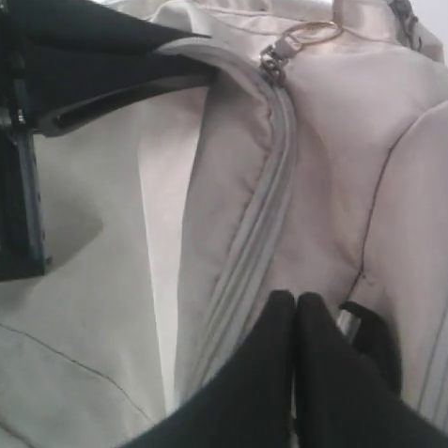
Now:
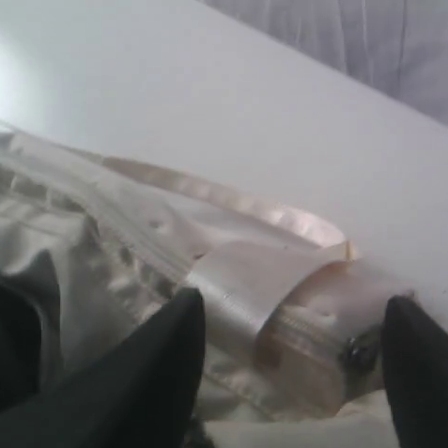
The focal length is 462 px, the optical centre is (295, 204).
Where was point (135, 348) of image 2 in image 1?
on the gripper
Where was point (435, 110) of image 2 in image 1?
out of view
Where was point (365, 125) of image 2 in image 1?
out of view
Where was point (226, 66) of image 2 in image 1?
out of view
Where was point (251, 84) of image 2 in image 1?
out of view
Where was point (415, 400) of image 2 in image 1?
on the gripper
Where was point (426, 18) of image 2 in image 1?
out of view
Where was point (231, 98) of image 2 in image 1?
out of view
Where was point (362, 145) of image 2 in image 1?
out of view
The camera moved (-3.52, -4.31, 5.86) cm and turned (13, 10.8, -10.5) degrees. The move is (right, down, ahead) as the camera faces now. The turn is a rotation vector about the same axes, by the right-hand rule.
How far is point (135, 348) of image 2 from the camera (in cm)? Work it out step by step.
Same point in image 1: it moves with the camera, so can't triangulate
Depth ≈ 8.7 cm
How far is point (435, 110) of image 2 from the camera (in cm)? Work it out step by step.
Same point in image 1: out of view, so can't triangulate
Depth ≈ 53.3 cm
